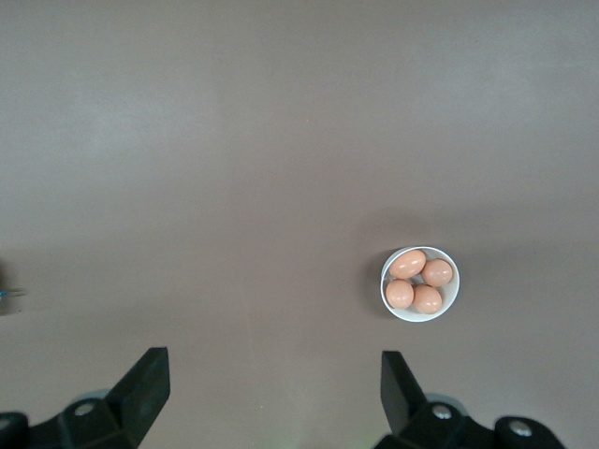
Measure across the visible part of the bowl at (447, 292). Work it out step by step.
Actual span ~ 11.8 cm
Opposite edges: (380, 284), (459, 284)
Span in pixels = 459 - 380 = 79 px
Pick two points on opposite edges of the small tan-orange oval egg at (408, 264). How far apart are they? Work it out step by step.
Actual span ~ 5.7 cm
Opposite edges: (391, 275), (424, 255)
Span in pixels = sqrt((424 - 391)**2 + (275 - 255)**2) = 39 px
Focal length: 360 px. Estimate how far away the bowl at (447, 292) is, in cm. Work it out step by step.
Distance from the camera = focal length * actual span / span in pixels = 360 * 11.8 / 79 = 53.8 cm
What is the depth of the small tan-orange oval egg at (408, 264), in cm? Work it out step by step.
Distance from the camera = focal length * actual span / span in pixels = 360 * 5.7 / 39 = 52.6 cm
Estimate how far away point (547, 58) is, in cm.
51.7
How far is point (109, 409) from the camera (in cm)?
11.0
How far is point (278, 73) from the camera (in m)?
0.514
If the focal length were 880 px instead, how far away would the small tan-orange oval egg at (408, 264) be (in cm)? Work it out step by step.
Distance from the camera = focal length * actual span / span in pixels = 880 * 5.7 / 39 = 128.6 cm
